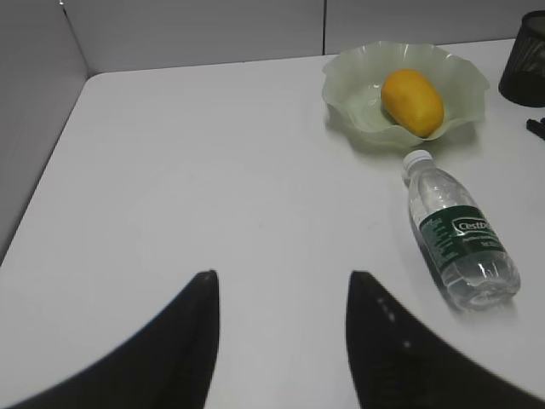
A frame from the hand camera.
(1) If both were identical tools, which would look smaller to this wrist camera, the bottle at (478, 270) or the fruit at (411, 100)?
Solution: the fruit
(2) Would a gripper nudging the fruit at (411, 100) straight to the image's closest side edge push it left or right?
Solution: right
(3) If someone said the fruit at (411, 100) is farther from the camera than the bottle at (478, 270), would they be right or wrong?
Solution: right
